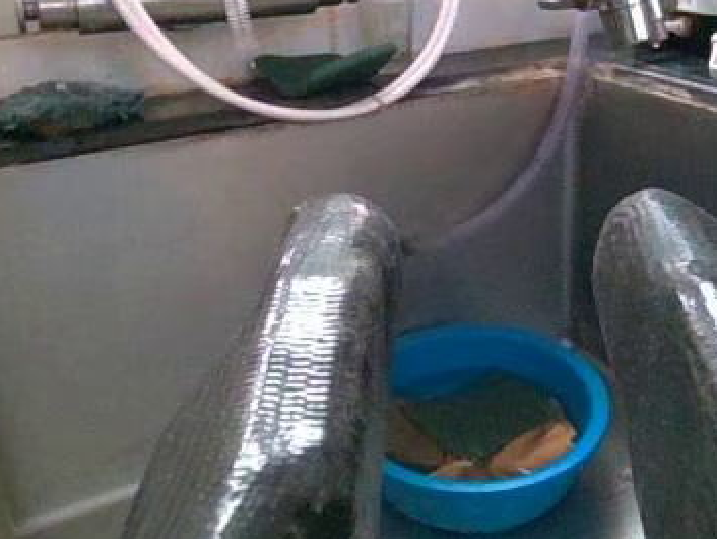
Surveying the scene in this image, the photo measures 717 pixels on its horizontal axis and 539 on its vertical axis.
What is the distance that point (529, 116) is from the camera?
54.1 centimetres

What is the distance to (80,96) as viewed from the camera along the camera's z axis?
17.46 inches

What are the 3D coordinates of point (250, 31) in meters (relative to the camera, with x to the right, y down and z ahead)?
(-0.059, -0.130, 0.440)

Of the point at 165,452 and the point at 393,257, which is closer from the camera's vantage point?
the point at 165,452

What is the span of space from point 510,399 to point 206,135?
0.256 metres

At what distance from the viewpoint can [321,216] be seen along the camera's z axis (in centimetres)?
9.2

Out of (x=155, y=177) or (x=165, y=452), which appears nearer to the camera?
(x=165, y=452)

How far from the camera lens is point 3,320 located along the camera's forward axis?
0.449m

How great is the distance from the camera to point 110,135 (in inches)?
17.53

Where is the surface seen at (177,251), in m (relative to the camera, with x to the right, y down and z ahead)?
(-0.102, -0.011, 0.475)

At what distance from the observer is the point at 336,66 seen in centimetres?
47.0

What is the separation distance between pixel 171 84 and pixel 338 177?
11.2cm

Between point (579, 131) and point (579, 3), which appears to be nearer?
point (579, 3)

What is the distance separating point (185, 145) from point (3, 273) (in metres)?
0.113

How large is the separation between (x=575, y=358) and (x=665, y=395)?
1.522ft

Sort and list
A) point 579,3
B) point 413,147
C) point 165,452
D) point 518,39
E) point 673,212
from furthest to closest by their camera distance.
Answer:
point 518,39 > point 413,147 > point 579,3 > point 673,212 > point 165,452

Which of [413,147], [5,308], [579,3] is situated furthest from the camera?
[413,147]

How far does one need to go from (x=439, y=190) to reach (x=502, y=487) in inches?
7.62

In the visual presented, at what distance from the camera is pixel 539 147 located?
1.817 feet

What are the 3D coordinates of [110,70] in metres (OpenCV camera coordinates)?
(-0.141, -0.114, 0.469)

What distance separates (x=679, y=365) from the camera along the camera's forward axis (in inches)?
2.74

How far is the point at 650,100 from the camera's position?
0.482 metres

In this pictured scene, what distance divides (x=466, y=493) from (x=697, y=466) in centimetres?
39.1
